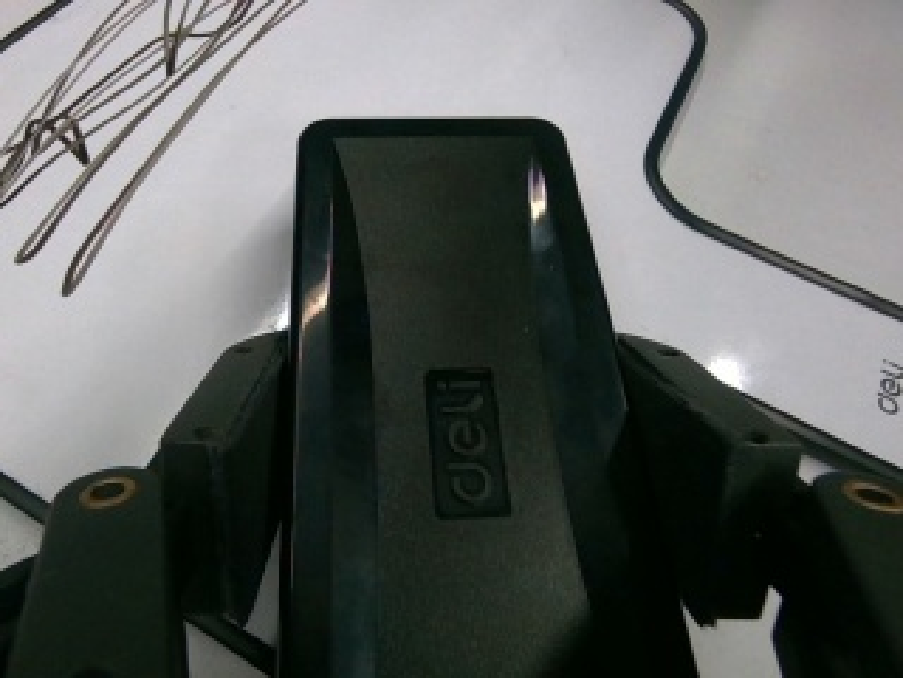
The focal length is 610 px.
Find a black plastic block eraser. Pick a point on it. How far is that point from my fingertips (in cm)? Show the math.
Where the fingertips would meet: at (450, 374), depth ≈ 11.2 cm
Black plastic block eraser: at (452, 411), depth ≈ 7.6 cm
Forward = object depth - fingertip depth = 7.6 - 11.2 = -3.6 cm
Right of the fingertips ≈ -0.3 cm
Down from the fingertips ≈ 0.2 cm
Total distance = √(forward² + right² + down²) = √((-3.6)² + (-0.3)² + 0.2²) = 3.6 cm
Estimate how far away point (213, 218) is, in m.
0.136
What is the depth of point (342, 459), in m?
0.072
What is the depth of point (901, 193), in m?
0.152
